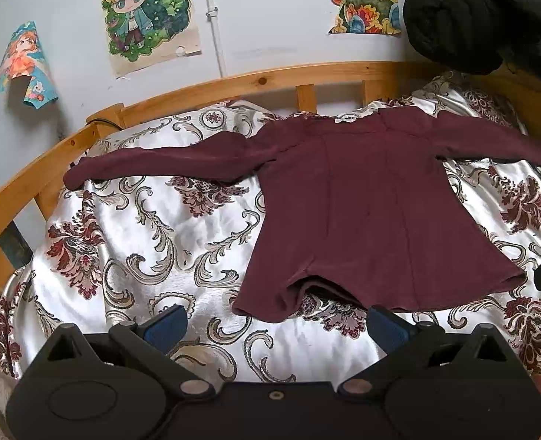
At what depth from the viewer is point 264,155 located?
544 mm

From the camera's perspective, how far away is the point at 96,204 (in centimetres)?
36.2

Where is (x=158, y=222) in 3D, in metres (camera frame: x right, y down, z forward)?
(-0.166, 0.002, 0.392)

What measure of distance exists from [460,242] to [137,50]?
846 mm

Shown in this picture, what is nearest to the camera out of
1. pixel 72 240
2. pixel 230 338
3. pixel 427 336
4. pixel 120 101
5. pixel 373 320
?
pixel 427 336

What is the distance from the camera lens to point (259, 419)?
47 millimetres

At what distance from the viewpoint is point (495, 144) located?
415 mm

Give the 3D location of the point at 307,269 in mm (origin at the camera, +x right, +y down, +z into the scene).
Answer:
(36, 47, 265)

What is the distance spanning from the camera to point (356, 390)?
5.4cm

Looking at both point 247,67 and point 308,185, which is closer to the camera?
point 308,185

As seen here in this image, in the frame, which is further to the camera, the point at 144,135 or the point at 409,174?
the point at 144,135

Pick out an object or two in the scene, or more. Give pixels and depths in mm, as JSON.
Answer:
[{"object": "wooden rail", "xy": [236, 85], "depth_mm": 646}, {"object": "bed", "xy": [133, 237], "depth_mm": 355}, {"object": "glossy white bedspread", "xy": [200, 244], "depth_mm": 397}]

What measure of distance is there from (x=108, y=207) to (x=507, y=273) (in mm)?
564

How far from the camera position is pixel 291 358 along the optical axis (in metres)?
0.242

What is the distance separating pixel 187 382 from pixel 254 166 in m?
0.492

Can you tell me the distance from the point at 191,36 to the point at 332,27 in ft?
1.256

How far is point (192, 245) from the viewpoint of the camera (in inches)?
15.36

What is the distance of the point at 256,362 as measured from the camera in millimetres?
240
